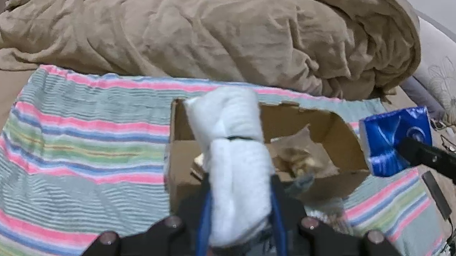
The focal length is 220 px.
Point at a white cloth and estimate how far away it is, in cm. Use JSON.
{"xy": [240, 166], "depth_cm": 10.5}
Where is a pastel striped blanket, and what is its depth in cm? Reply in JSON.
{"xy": [77, 166], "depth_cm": 22.9}
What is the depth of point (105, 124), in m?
0.273
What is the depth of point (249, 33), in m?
0.385
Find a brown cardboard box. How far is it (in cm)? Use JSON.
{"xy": [283, 119], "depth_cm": 31.6}
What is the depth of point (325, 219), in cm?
22.4
